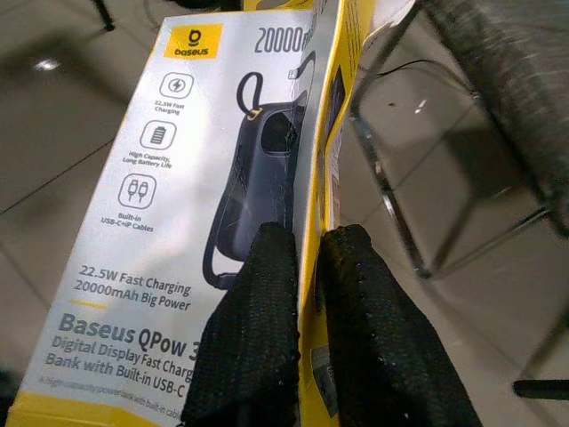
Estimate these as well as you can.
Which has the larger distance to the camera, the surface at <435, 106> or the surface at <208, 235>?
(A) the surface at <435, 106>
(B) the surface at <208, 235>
(A)
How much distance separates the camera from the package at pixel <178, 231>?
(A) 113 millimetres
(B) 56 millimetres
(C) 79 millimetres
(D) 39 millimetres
(A)
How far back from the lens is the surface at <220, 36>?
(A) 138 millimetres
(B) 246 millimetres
(A)
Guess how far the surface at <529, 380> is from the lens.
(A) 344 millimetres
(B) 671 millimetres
(B)
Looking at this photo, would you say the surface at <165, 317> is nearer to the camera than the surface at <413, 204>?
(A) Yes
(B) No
(A)
